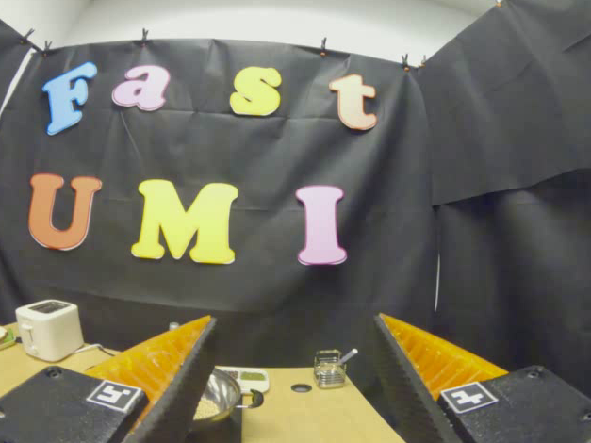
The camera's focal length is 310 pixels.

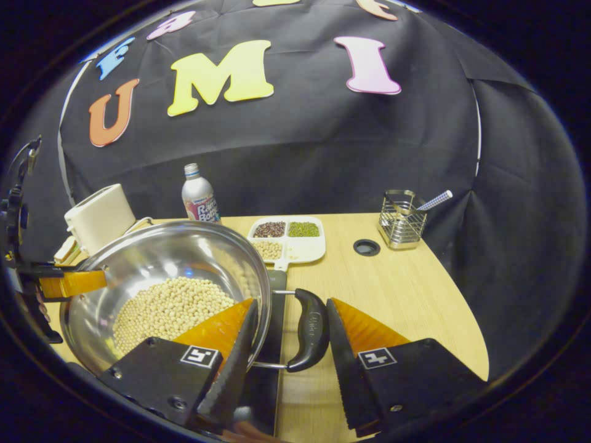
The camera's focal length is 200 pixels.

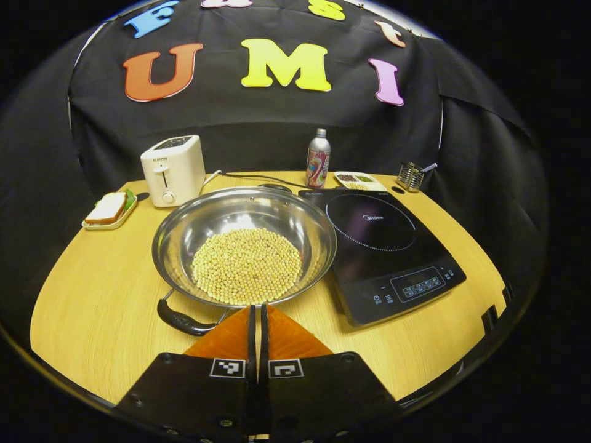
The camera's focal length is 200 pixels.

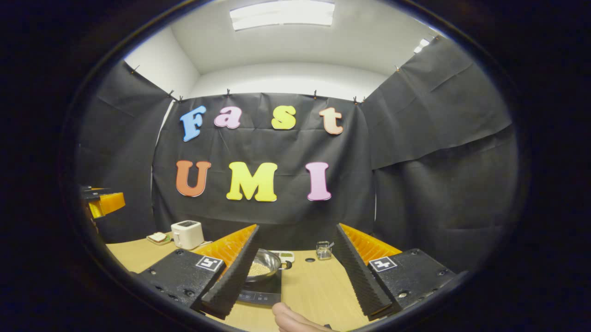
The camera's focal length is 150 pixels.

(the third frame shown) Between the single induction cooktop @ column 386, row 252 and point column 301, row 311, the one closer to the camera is point column 301, row 311.
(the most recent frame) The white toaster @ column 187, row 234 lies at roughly 57 cm from the camera.
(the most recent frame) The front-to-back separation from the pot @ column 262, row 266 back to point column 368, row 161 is 59 cm.
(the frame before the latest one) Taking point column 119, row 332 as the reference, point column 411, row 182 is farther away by 45 cm.
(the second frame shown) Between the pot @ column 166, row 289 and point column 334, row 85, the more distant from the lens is point column 334, row 85.
